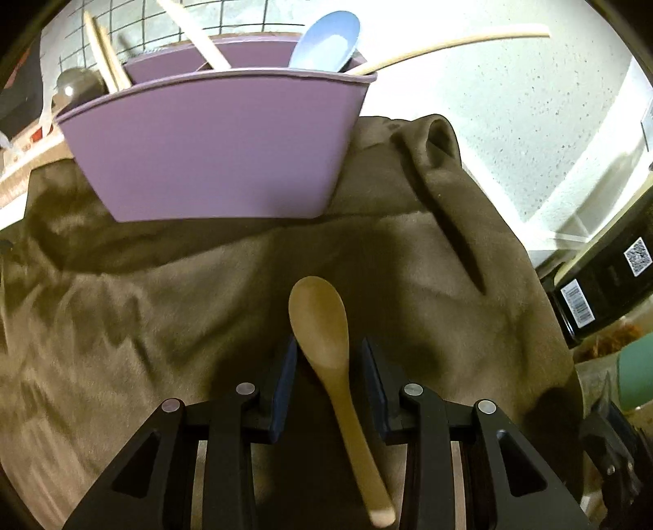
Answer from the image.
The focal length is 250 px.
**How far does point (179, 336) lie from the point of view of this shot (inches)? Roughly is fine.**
Estimated at 4 inches.

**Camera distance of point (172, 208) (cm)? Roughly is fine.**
Point (172, 208) sits about 14 centimetres away.

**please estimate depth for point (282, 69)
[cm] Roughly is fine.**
The depth is 7 centimetres.

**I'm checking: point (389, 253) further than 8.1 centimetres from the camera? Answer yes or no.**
Yes.

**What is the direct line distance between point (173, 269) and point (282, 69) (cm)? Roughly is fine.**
It comes to 12 centimetres.

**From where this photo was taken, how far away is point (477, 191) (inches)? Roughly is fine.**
Looks like 6 inches.

